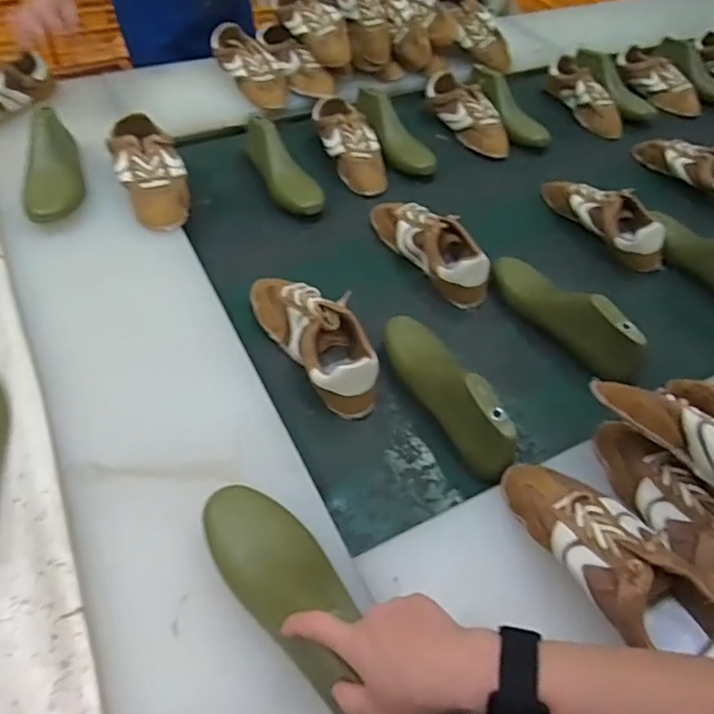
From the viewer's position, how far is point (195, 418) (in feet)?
2.165

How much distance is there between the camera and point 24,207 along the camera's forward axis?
33.46 inches

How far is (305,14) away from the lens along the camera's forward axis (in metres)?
1.151

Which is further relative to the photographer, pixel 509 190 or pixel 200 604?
pixel 509 190

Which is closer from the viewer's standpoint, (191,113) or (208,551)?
(208,551)

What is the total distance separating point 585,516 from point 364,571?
212mm

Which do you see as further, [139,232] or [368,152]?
[368,152]

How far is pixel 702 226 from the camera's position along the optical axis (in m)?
1.151

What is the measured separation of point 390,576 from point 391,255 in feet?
1.641

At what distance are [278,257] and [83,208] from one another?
0.294 meters

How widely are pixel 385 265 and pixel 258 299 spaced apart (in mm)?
209

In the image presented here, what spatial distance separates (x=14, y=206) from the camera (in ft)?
2.845

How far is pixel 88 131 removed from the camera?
1011 mm

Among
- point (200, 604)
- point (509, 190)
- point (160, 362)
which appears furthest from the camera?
point (509, 190)

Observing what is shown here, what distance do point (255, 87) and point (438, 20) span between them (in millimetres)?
424

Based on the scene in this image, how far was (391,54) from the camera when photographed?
1.206 m

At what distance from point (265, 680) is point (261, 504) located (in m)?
0.142

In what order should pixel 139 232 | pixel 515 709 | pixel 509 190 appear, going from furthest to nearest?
1. pixel 509 190
2. pixel 139 232
3. pixel 515 709

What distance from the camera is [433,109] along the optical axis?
119.9cm

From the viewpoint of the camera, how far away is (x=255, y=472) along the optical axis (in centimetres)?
62.2

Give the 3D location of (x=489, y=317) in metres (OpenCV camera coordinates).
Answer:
(0.188, -0.058, 0.848)

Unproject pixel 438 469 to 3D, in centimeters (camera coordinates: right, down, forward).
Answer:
(9.3, 12.7, 69.5)

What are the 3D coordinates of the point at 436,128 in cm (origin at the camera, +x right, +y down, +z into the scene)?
(16.5, -47.5, 120.6)
